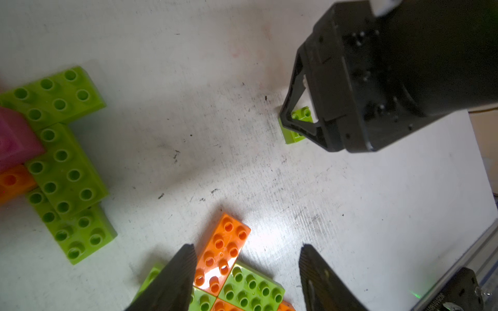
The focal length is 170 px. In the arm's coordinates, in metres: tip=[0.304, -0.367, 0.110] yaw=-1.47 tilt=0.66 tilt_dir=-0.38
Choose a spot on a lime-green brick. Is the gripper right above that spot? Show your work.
Lime-green brick: at (61, 97)
Spot straight below the gripper: (221, 219)
Gap right in the image ≈ -0.124 m
Gap up in the image ≈ 0.095 m
Image right, in the arm's axes = (cos(yaw), sin(yaw)) = (cos(-1.47), sin(-1.47)) = (0.101, -0.995)
Image up, in the arm's axes = (-sin(yaw), cos(yaw)) = (0.995, 0.101)
Move = gap right × image right + gap up × image up = -0.124 × (0.101, -0.995) + 0.095 × (0.995, 0.101) = (0.082, 0.133) m
New position = tip + move = (0.304, -0.367) + (0.082, 0.133) = (0.386, -0.234) m
Distance to move = √(0.082² + 0.133²) = 0.156 m
Lined up (within 0.02 m)? 0.156 ≥ 0.02, so no
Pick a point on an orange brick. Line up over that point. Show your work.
Orange brick: at (216, 258)
Spot straight below the gripper: (221, 219)
Gap right in the image ≈ -0.004 m
Gap up in the image ≈ -0.033 m
Image right, in the arm's axes = (cos(yaw), sin(yaw)) = (cos(-1.47), sin(-1.47)) = (0.101, -0.995)
Image up, in the arm's axes = (-sin(yaw), cos(yaw)) = (0.995, 0.101)
Move = gap right × image right + gap up × image up = -0.004 × (0.101, -0.995) + (-0.033) × (0.995, 0.101) = (-0.033, 0.001) m
New position = tip + move = (0.304, -0.367) + (-0.033, 0.001) = (0.271, -0.366) m
Distance to move = √((-0.033)² + 0.001²) = 0.033 m
Lined up already (within 0.02 m)? 0.033 ≥ 0.02, so no
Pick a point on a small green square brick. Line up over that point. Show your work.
Small green square brick: at (249, 289)
Spot straight below the gripper: (221, 219)
Gap right in the image ≈ 0.028 m
Gap up in the image ≈ -0.064 m
Image right, in the arm's axes = (cos(yaw), sin(yaw)) = (cos(-1.47), sin(-1.47)) = (0.101, -0.995)
Image up, in the arm's axes = (-sin(yaw), cos(yaw)) = (0.995, 0.101)
Move = gap right × image right + gap up × image up = 0.028 × (0.101, -0.995) + (-0.064) × (0.995, 0.101) = (-0.061, -0.034) m
New position = tip + move = (0.304, -0.367) + (-0.061, -0.034) = (0.243, -0.401) m
Distance to move = √((-0.061)² + (-0.034)²) = 0.070 m
Lined up already (within 0.02 m)? 0.070 ≥ 0.02, so no
